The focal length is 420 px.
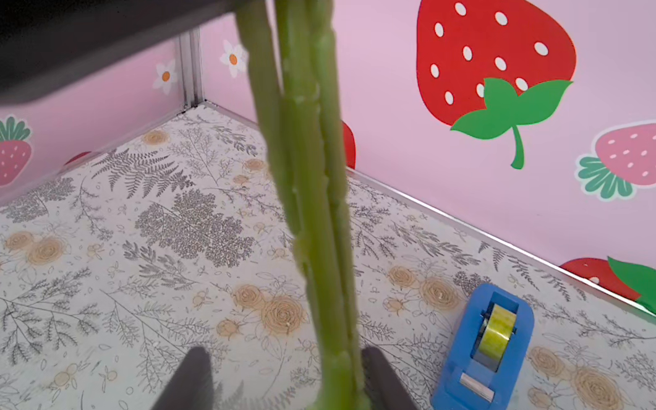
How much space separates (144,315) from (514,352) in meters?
0.343

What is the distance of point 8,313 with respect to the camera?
1.315ft

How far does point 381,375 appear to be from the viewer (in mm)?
90

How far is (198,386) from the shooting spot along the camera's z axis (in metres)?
0.086

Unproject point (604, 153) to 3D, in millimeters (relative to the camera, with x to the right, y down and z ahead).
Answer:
(290, -55, 472)

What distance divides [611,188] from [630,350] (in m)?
0.150

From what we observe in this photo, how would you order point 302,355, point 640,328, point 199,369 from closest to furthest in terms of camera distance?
1. point 199,369
2. point 302,355
3. point 640,328

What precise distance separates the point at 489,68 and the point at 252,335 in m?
0.377

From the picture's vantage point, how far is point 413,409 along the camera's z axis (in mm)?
82

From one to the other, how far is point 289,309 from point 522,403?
0.220 metres

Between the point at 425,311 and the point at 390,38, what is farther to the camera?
the point at 390,38

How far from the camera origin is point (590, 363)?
0.449 metres

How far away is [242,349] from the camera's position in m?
0.410

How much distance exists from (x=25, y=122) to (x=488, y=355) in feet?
2.045

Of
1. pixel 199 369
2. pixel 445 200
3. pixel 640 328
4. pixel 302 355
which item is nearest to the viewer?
pixel 199 369

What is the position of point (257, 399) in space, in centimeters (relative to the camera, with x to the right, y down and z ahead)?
(-6.4, 15.3, 38.1)

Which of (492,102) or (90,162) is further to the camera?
(90,162)

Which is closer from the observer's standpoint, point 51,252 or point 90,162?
point 51,252

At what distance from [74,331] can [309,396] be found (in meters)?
0.230

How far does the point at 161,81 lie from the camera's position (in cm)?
70.9

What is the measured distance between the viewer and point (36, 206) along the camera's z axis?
1.652ft

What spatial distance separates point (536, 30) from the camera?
1.451ft

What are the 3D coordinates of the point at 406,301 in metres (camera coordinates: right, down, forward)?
(0.080, 0.092, 0.474)
